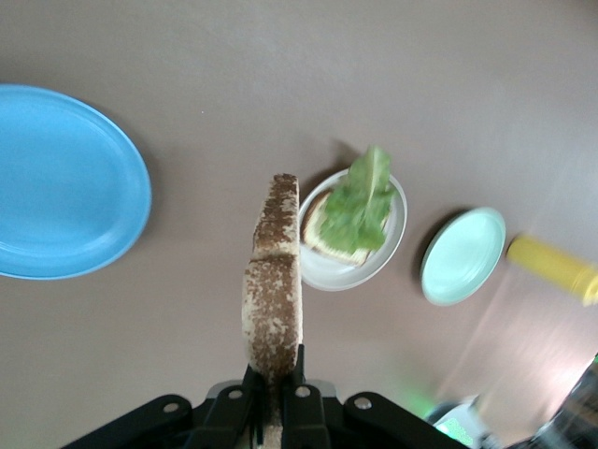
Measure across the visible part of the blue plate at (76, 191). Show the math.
True size: about 19.3 cm
Opposite edges: (75, 99), (75, 275)
Apparent size = 275 - 99 = 176 px
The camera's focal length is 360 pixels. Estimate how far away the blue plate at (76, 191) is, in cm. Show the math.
Depth = focal length * true size / apparent size = 360 * 19.3 / 176 = 39.5 cm
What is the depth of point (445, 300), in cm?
72.2
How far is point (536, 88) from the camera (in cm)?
62.1
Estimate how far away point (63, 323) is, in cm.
44.3
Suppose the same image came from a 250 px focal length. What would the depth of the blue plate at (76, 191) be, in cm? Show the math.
Depth = focal length * true size / apparent size = 250 * 19.3 / 176 = 27.4 cm
